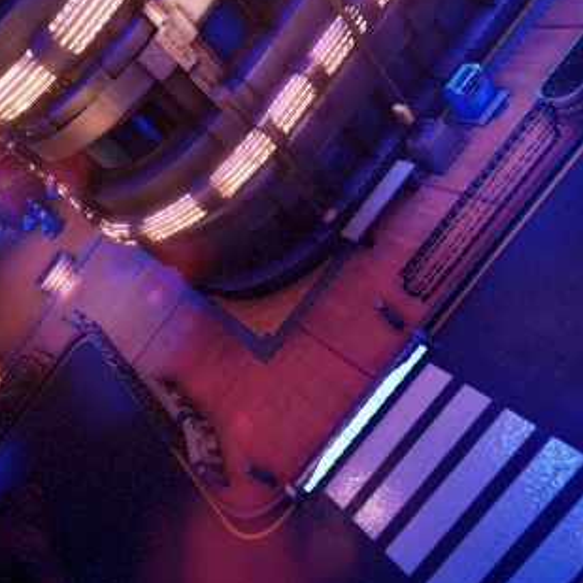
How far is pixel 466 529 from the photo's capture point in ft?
38.7

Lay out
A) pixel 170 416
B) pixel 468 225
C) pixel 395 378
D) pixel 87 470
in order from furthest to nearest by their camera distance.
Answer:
pixel 87 470
pixel 170 416
pixel 468 225
pixel 395 378

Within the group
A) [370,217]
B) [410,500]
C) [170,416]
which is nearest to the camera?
[410,500]

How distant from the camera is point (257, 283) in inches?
714

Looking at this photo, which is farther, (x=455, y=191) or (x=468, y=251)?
(x=455, y=191)

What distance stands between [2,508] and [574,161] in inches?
855

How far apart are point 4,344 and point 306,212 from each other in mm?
19390

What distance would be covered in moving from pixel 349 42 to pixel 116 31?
535 centimetres

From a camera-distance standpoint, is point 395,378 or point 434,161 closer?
point 395,378

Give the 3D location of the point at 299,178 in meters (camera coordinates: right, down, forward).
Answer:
(0.07, -2.82, 16.07)

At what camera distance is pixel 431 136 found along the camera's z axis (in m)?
16.5

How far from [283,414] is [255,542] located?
330 centimetres

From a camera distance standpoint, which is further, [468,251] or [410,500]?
[468,251]

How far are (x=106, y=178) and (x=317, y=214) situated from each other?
19.1 ft

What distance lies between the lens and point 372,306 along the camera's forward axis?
1594cm

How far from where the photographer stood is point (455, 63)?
1790 centimetres

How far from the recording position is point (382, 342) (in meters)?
15.1

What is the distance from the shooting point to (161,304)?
71.7ft

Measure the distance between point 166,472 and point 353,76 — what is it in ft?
39.2

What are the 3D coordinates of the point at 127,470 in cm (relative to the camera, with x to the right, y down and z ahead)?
(-529, 579, 1835)

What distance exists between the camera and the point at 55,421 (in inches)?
883

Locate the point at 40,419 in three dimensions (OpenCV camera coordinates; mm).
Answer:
(-10365, 5310, 23192)

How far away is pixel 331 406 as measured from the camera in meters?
14.9
